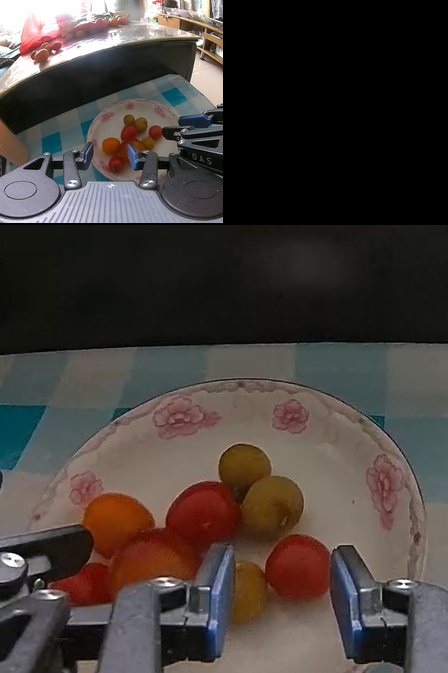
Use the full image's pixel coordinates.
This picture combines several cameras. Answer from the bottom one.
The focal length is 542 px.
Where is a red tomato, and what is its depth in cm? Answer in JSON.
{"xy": [297, 566], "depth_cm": 21.8}
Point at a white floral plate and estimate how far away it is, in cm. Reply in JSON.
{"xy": [393, 481], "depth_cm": 23.5}
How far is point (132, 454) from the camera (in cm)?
28.2
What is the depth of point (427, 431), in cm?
28.5
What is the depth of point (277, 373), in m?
0.33
